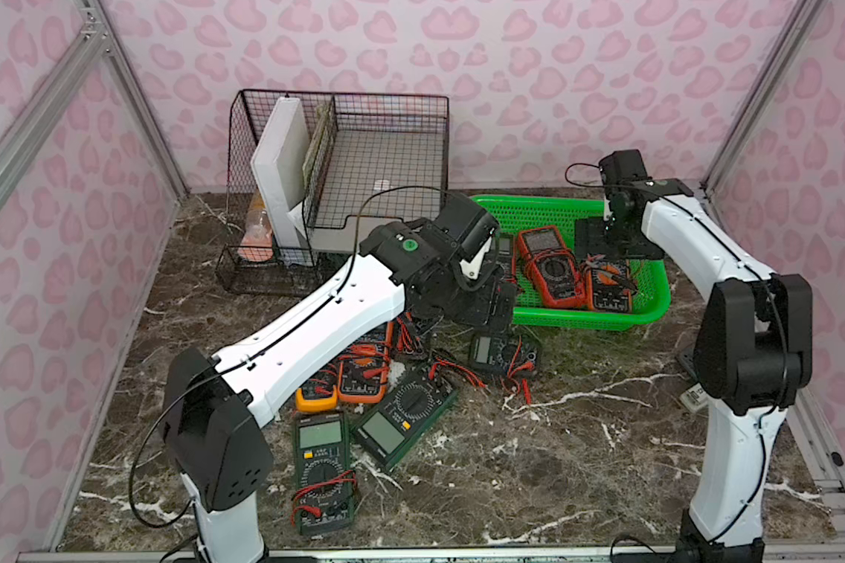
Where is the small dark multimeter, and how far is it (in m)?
(511, 355), 0.924 m
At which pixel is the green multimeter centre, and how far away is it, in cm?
(411, 405), 88.7 cm
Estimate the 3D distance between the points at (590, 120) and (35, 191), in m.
0.990
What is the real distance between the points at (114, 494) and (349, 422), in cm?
36.4
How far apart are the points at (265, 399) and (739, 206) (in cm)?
111.8
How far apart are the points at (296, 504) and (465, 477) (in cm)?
25.1
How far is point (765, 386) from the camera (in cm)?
56.0
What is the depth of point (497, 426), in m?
0.897
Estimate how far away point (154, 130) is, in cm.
111.6
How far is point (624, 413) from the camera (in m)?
0.903
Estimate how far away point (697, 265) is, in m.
0.627
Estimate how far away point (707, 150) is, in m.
1.203
